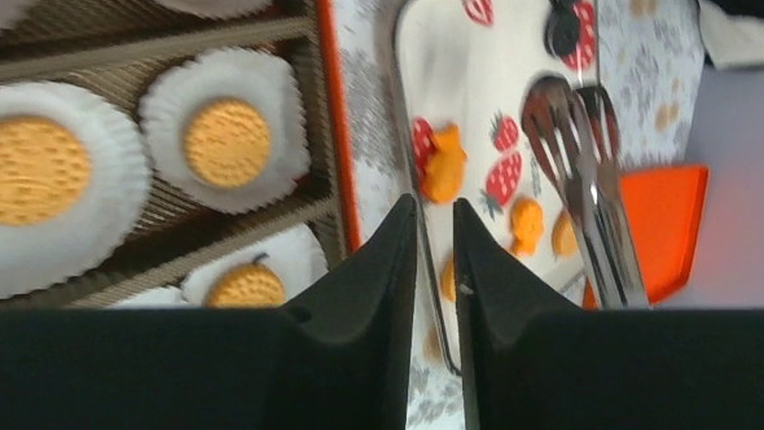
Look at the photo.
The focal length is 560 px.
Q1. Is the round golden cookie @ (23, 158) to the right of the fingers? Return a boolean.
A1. False

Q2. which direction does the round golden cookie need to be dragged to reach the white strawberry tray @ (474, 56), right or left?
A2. Right

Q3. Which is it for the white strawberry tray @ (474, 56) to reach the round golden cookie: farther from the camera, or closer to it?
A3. Closer

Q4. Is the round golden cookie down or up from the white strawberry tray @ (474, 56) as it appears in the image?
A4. Down

